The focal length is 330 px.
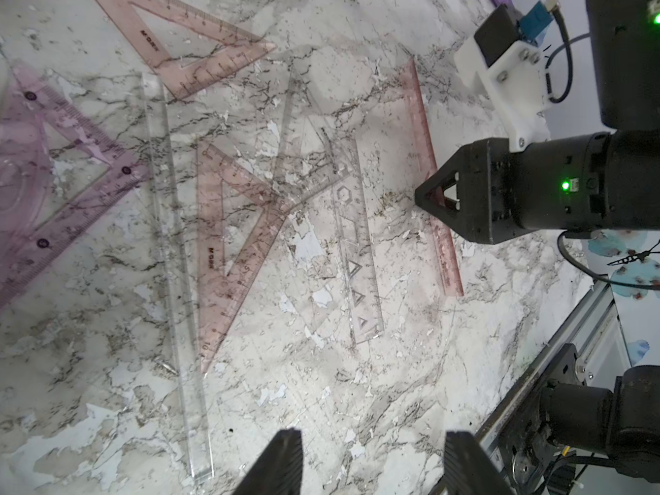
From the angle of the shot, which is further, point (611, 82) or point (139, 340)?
point (139, 340)

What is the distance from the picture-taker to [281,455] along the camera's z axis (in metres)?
0.081

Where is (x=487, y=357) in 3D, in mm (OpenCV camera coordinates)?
(167, 109, 328)

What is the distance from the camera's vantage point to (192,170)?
21.6 centimetres

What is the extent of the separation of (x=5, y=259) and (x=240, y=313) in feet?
0.351

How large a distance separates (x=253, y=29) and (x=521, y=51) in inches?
7.30

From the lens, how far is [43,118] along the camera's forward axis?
18.6 centimetres

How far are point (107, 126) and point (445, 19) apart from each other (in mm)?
373

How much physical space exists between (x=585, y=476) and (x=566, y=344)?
0.161m

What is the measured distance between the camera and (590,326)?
46.1 centimetres

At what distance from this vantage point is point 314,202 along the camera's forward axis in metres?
0.255

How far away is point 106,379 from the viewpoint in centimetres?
17.9

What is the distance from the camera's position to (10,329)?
166mm

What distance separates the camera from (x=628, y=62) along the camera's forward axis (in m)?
0.117

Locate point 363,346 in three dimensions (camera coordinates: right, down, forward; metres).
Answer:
(0.027, 0.073, 0.256)

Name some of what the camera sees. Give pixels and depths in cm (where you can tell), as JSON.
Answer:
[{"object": "purple set square", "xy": [22, 212], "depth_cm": 17.6}, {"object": "pink ruler", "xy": [446, 264], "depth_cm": 31.9}, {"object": "pink set square", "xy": [182, 27], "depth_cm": 22.8}, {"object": "clear straight ruler", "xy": [173, 273]}, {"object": "clear stencil ruler", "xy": [356, 244]}]

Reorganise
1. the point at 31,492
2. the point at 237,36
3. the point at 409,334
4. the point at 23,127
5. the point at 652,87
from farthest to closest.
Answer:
1. the point at 409,334
2. the point at 237,36
3. the point at 23,127
4. the point at 31,492
5. the point at 652,87

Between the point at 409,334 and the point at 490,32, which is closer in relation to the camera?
the point at 490,32
